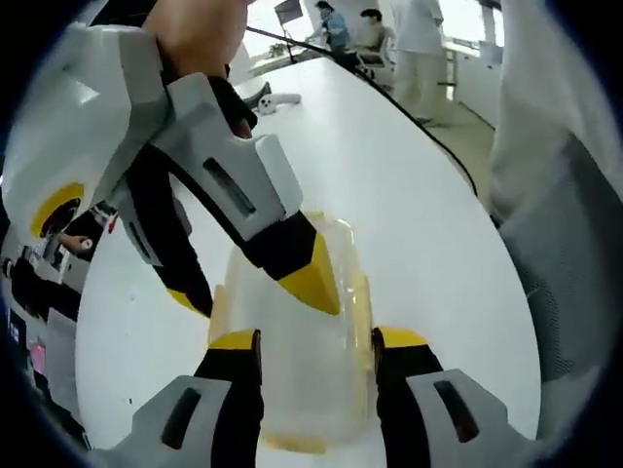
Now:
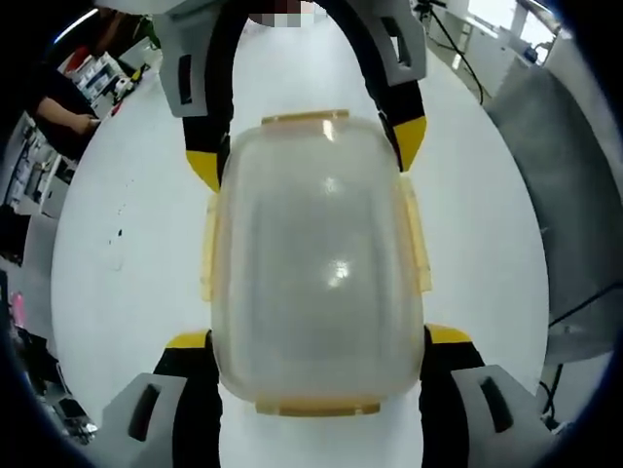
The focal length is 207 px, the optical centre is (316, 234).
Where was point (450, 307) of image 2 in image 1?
out of view
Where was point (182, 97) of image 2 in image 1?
moved
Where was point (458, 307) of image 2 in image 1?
out of view
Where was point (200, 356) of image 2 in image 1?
on the gripper
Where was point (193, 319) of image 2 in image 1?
out of view
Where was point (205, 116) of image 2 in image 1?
moved
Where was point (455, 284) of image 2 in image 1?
out of view
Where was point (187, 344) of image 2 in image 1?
on the gripper
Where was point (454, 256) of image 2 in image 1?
out of view
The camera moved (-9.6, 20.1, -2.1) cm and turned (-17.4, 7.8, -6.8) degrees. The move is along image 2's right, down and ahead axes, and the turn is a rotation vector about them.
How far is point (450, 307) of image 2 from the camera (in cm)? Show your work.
Same point in image 1: out of view, so can't triangulate
Depth ≈ 14.9 cm
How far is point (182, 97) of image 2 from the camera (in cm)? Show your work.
Same point in image 1: it moved, so can't triangulate
Depth ≈ 6.9 cm
